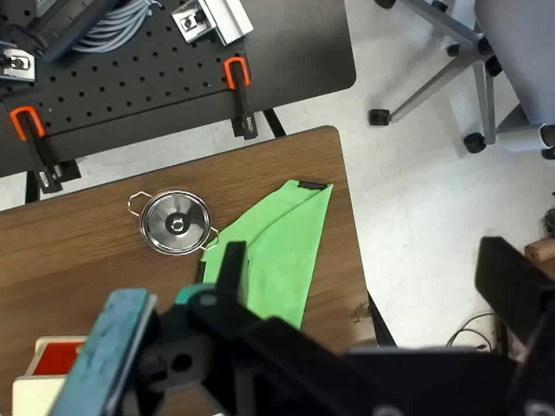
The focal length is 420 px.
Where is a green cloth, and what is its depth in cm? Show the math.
Location: (278, 227)
Edge pixels: (219, 234), (315, 256)
Apparent size = √((315 - 219)² + (256 - 234)²) = 98 px
Physical size ≈ 16.2 cm
Distance from the camera = focal length · physical size / apparent size = 420 · 16.2 / 98 = 69.4 cm
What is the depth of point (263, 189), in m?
0.677
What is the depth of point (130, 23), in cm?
52.9
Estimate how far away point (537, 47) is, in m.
0.829
